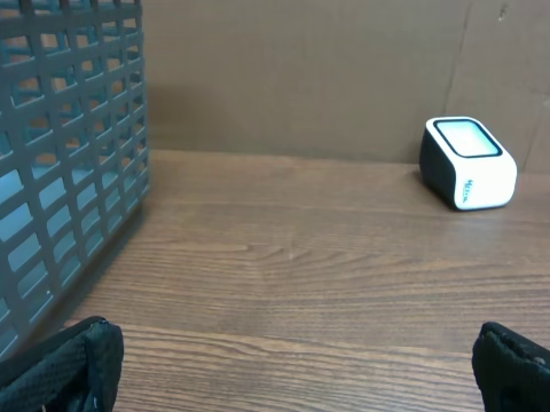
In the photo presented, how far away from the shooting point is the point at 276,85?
0.588 meters

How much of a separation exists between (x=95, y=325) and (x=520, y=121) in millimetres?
641

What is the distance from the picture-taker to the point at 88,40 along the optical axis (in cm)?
28.3

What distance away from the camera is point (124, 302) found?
33.8 cm

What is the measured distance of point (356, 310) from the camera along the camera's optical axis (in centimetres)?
32.6

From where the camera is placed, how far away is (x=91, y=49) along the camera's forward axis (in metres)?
0.282

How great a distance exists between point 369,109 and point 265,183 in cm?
20.6

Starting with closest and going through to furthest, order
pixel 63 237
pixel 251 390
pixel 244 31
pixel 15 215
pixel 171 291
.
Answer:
pixel 15 215 → pixel 251 390 → pixel 63 237 → pixel 171 291 → pixel 244 31

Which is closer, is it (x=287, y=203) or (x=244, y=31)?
(x=287, y=203)

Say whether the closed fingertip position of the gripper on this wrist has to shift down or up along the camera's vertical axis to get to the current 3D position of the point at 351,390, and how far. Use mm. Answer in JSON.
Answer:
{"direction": "down", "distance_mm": 98}

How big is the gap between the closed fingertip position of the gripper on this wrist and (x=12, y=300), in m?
0.220

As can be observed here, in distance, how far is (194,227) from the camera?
0.443 m

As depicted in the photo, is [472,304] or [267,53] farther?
[267,53]

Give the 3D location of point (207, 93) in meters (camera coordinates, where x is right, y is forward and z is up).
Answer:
(-0.109, 0.614, 0.184)

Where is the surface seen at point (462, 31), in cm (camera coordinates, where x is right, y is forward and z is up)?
(26.1, 50.3, 24.4)

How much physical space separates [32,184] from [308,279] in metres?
0.238

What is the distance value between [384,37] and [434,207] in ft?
0.835

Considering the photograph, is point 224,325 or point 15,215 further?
point 224,325

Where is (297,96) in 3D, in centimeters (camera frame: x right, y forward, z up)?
(3.6, 59.0, 17.4)

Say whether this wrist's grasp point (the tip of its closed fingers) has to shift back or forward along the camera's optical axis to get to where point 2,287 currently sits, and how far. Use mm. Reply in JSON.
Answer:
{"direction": "forward", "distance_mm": 133}

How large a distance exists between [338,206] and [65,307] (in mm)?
319

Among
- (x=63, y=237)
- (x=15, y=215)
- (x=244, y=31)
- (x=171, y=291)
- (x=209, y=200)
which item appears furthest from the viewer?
(x=244, y=31)

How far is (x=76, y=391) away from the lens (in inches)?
3.33

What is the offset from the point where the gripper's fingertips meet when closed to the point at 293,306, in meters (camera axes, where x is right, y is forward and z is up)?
(0.013, 0.238, -0.056)

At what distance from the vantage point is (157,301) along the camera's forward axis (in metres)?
0.339

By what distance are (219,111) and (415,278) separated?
0.420 meters

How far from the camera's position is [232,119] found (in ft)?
2.064
